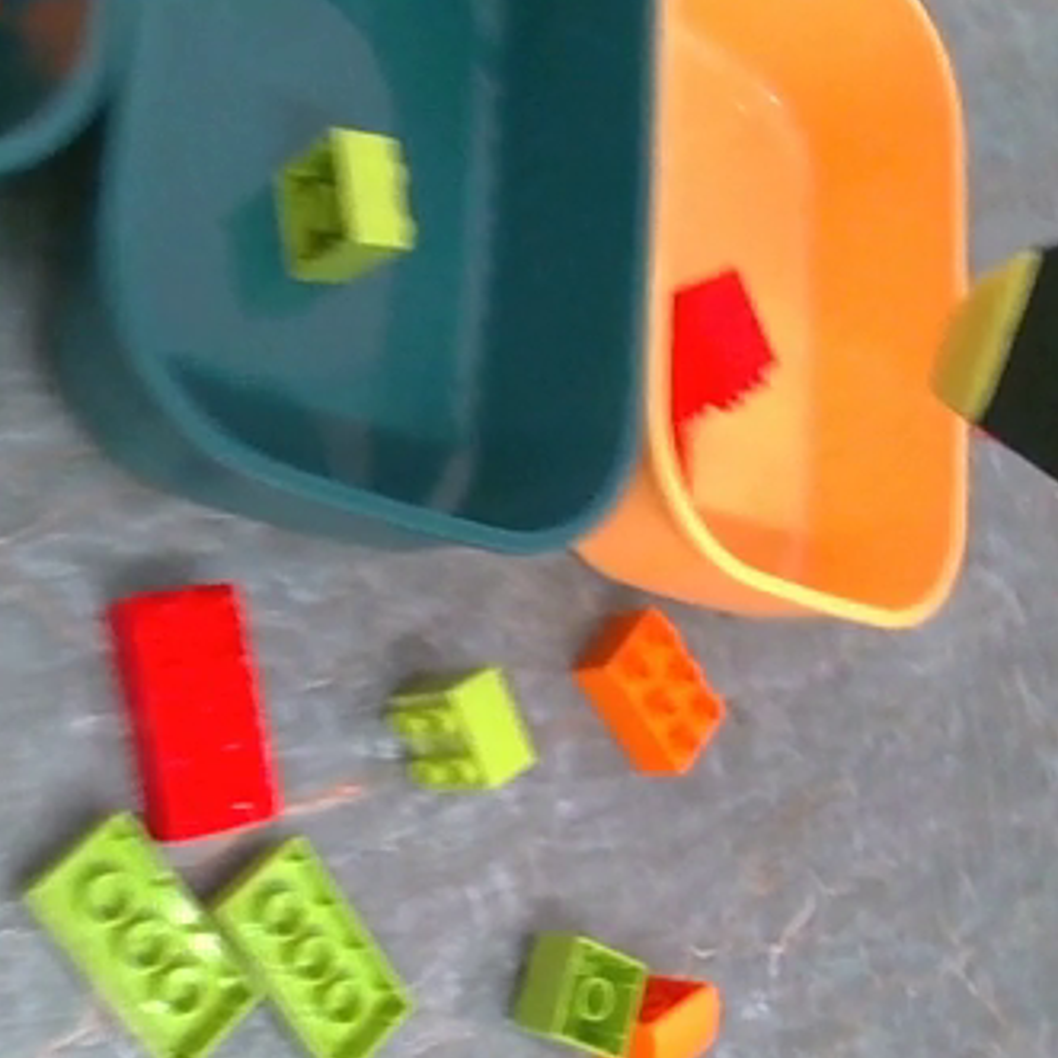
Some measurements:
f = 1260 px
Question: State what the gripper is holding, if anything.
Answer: The gripper doesn't appear to be holding anything.

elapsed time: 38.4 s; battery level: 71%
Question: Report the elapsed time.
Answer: 38.4 s

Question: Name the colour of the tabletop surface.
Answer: Mostly grey

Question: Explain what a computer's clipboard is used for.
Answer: It temporarily stores copied or cut data so that it can be pasted elsewhere.

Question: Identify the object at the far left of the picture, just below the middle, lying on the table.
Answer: A red toy brick

Question: Looking at the loose legos at (196, 711), how wide is it?
Answer: 3.4 centimeters

Question: So how long's the loose legos at (196, 711)?
Answer: 6.2 centimeters

